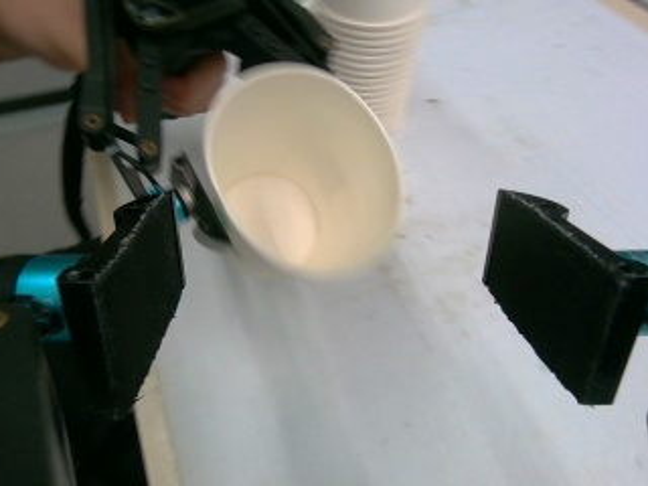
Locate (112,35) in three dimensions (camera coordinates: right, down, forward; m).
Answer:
(-0.083, -0.081, 0.167)

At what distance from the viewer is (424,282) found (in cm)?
26.9

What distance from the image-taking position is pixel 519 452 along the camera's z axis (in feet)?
0.710

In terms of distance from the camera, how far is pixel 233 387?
22.9 cm

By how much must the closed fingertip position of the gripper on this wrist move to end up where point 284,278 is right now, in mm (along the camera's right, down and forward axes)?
(-27, 15, 155)

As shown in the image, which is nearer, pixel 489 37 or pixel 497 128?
pixel 497 128

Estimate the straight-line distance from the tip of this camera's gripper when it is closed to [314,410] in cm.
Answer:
13.6

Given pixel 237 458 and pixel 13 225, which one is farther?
pixel 13 225

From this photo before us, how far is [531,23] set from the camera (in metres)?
0.445

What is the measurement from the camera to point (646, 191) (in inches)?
12.49

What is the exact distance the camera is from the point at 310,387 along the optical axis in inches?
9.06

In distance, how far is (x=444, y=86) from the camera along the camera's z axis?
382mm

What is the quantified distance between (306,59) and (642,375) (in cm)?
23.7

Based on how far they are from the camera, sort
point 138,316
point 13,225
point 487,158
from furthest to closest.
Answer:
point 13,225 > point 487,158 > point 138,316

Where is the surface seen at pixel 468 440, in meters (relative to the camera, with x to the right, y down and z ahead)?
(0.070, 0.096, 0.218)

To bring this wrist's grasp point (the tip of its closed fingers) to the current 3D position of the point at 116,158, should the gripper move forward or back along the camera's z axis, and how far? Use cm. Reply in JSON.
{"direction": "forward", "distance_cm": 5.6}

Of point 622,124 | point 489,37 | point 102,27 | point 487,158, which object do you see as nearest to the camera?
point 102,27

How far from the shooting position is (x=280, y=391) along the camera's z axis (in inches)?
8.99

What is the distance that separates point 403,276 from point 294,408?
3.99 inches

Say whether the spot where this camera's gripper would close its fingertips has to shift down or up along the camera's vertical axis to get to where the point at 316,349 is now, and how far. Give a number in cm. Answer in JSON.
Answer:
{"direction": "down", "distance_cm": 5.2}

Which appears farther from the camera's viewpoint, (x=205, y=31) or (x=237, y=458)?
(x=237, y=458)

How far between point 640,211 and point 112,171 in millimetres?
371

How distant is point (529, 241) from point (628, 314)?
26 mm

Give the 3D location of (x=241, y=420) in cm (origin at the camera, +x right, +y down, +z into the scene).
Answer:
(-4.2, 8.9, 22.0)

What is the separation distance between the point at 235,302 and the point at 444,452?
135 mm

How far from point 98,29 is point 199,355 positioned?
163 mm

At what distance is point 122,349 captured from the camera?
7.5 cm
